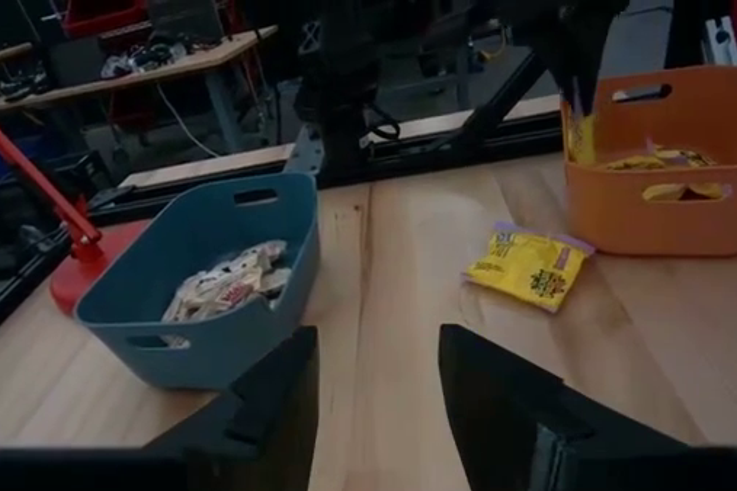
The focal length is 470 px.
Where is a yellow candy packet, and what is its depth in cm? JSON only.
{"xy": [528, 268], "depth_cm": 35.2}
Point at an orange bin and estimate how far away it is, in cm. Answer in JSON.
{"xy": [720, 115], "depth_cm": 40.6}
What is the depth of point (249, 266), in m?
0.399
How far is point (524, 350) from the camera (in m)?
0.308
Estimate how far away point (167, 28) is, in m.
2.720
